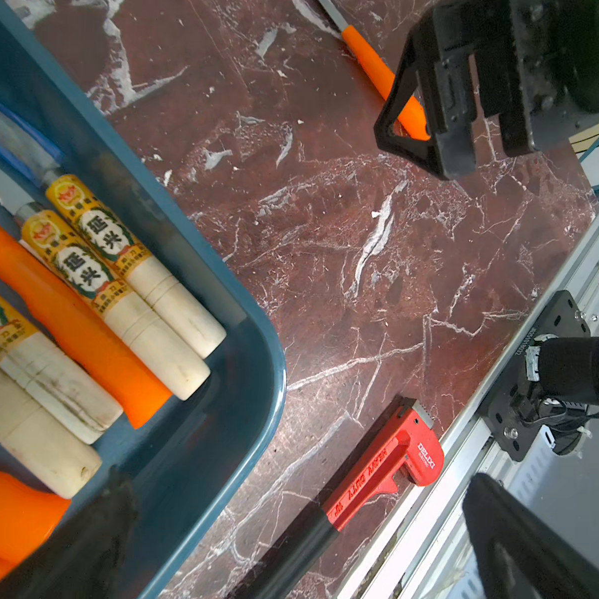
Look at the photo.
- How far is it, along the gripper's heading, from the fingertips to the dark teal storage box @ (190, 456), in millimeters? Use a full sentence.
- The forward distance from the fingertips along the gripper's pointing direction to the dark teal storage box is 79 millimetres.
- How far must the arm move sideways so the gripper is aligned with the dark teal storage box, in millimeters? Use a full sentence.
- The lateral move that lines the hand up with the dark teal storage box is 67 millimetres left.
